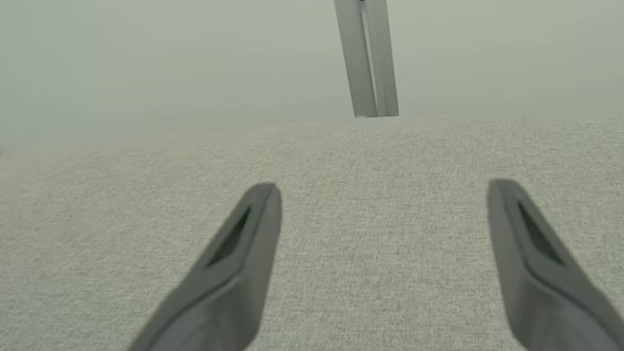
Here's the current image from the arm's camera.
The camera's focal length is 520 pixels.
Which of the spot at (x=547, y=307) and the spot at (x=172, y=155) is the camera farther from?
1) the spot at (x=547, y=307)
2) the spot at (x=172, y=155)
2
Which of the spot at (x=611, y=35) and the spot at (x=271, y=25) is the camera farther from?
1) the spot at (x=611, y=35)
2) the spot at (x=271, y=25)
2
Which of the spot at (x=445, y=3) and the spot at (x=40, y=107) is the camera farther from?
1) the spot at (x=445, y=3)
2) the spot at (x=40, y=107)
2
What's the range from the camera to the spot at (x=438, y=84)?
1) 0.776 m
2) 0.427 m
1
